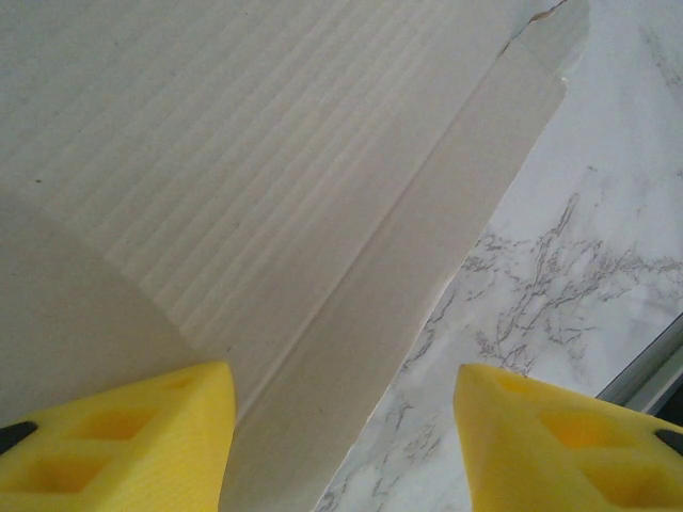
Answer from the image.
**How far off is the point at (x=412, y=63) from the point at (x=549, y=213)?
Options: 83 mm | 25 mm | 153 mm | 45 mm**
83 mm

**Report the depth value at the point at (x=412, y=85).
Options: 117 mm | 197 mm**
117 mm

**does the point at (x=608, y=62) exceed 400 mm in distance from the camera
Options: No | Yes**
No

